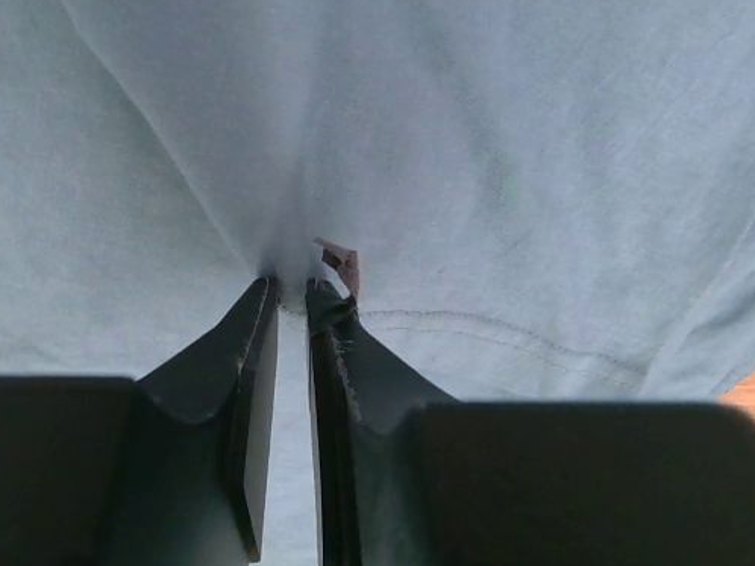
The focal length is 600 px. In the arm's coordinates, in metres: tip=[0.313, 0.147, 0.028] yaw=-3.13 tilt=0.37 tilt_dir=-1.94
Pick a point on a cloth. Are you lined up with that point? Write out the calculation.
Cloth: pixel (111, 81)
Going straight down, the gripper lands at: (282, 261)
Offset right in the image ≈ -0.037 m
Offset up in the image ≈ 0.052 m
Image right, in the arm's axes = (cos(yaw), sin(yaw)) = (cos(-3.13), sin(-3.13)) = (-1.000, -0.012)
Image up, in the arm's axes = (-sin(yaw), cos(yaw)) = (0.012, -1.000)
Move = offset right × image right + offset up × image up = -0.037 × (-1.000, -0.012) + 0.052 × (0.012, -1.000) = (0.038, -0.052) m
Target = tip + move = (0.313, 0.147) + (0.038, -0.052) = (0.351, 0.095) m
Length of the move = √(0.038² + (-0.052)²) = 0.064 m
Lined up (within 0.02 m)? 0.064 ≥ 0.02, so no
